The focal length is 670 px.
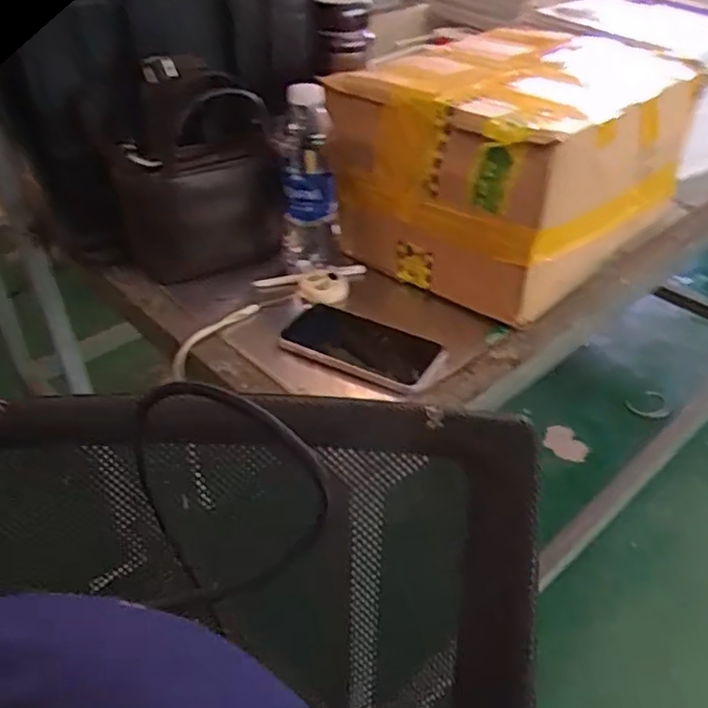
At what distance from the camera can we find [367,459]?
0.356 m

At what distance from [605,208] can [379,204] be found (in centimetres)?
24.4

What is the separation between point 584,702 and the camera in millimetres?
1151

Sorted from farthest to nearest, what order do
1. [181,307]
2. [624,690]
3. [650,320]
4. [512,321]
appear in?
[650,320], [624,690], [181,307], [512,321]

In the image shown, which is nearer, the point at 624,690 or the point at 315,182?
the point at 315,182

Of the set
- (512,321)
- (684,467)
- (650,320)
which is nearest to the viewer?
(512,321)

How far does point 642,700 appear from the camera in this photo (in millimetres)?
1156

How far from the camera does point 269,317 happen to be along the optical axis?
29.40 inches

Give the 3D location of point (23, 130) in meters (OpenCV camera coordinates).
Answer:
(-0.384, -0.259, 0.778)

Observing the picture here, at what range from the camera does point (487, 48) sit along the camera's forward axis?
0.901 meters

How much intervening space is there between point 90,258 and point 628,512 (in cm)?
115.7

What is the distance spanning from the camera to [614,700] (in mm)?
1156

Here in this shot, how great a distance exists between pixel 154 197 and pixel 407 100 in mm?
294

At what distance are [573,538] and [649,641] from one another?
0.782 ft

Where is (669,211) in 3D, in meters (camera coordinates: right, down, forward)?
(0.402, -0.181, 0.851)

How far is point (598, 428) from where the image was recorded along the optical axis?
1.745 m

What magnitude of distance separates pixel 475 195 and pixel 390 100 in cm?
14.8

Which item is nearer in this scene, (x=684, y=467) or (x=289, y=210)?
(x=289, y=210)

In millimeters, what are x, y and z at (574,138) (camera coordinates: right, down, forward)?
(195, -191, 593)

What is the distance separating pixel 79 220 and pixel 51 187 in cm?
5.0

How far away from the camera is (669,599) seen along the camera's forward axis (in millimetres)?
1285

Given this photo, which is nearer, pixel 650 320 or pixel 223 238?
pixel 223 238

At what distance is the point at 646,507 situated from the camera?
1.403 meters
